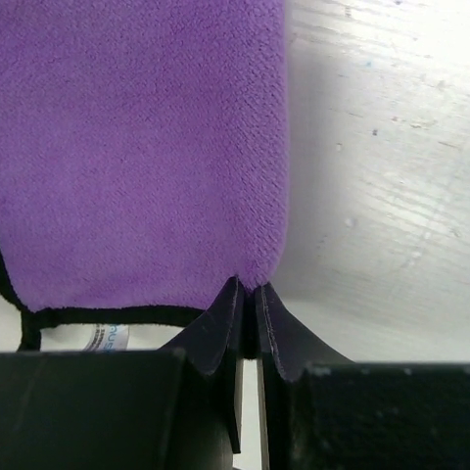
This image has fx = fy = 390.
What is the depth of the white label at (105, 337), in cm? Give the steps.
Actual size ~ 2.0 cm
Edges: (91, 337), (128, 337)
Apparent size = 128 - 91 = 37 px
Depth = focal length * actual size / apparent size = 390 * 2.0 / 37 = 21.1 cm
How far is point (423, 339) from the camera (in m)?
0.18
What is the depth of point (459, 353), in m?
0.18
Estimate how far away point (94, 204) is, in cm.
15.8
